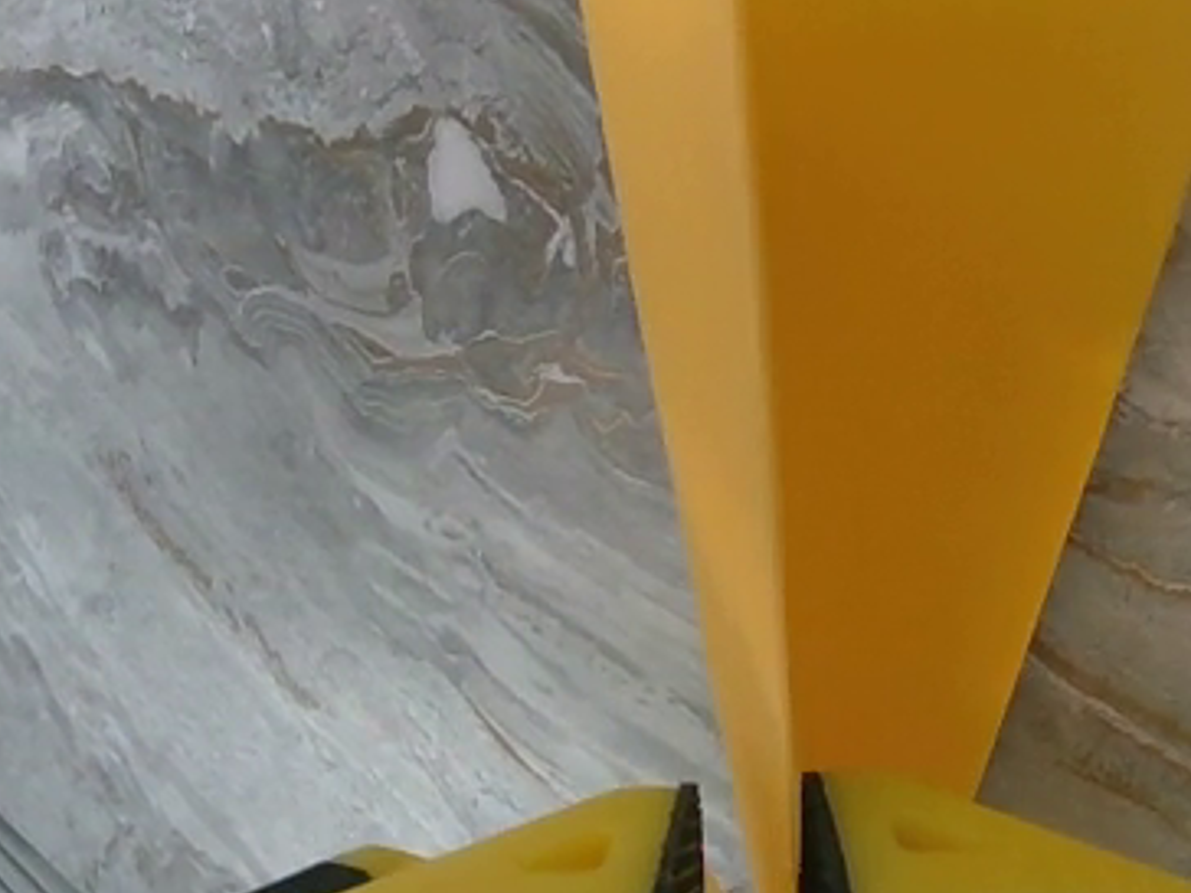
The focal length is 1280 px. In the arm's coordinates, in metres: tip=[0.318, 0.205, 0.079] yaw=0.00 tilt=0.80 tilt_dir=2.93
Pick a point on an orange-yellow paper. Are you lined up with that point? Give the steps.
Orange-yellow paper: pixel (904, 142)
Going straight down, the gripper lands at: (1177, 552)
Error right in the image ~ -0.025 m
Error up in the image ~ 0.043 m
Image right, in the arm's axes = (cos(yaw), sin(yaw)) = (cos(0.00), sin(0.00)) = (1.000, 0.000)
Image up, in the arm's axes = (-sin(yaw), cos(yaw)) = (0.000, 1.000)
Move = error right * image right + error up * image up = -0.025 * (1.000, 0.000) + 0.043 * (0.000, 1.000) = (-0.025, 0.043) m
Target = tip + move = (0.318, 0.205) + (-0.025, 0.043) = (0.293, 0.248) m
Distance to move = sqrt((-0.025)**2 + 0.043**2) = 0.050 m
Lined up (within 0.02 m)? 0.050 >= 0.02, so no
